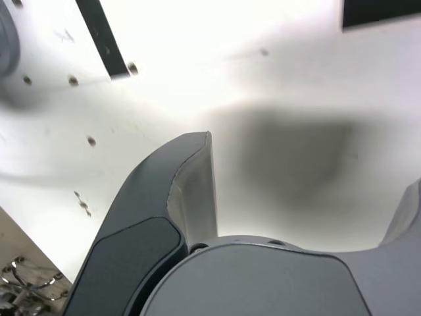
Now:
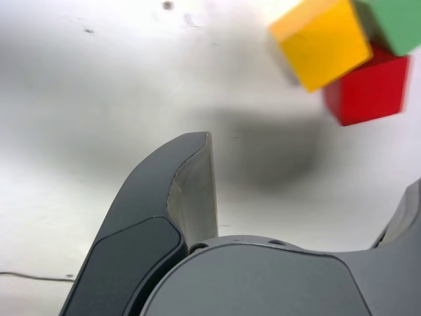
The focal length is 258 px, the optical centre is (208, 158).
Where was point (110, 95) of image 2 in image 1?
[352, 196]
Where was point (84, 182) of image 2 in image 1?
hidden
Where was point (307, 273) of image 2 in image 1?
on the gripper
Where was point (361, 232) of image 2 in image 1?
out of view
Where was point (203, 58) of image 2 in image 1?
out of view
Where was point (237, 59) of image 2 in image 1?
out of view
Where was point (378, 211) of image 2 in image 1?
out of view
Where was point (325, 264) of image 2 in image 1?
on the gripper
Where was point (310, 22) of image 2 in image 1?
out of view
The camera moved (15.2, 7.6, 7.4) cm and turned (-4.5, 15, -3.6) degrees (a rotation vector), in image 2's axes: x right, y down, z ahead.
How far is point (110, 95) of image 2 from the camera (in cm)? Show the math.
Same point in image 1: (352, 196)
Lens distortion: small
Without the rotation = (352, 196) rotated by (4.5, -15, 3.6) degrees = (271, 179)
Parallax in x = 271 − 110 = 161 px
Pixels from centre = 271 − 208 = 63 px
Depth = (focal length × move right − pixels from centre × move ahead) ÷ parallax = (258 × 15.2 − 63 × 7.4) ÷ 161 = (3921.6 − 466.2) ÷ 161 = 3455.4 ÷ 161 = 21.5 cm
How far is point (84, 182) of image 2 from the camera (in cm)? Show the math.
Same point in image 1: hidden, so can't triangulate
Depth by eye ≈ 28.1 cm
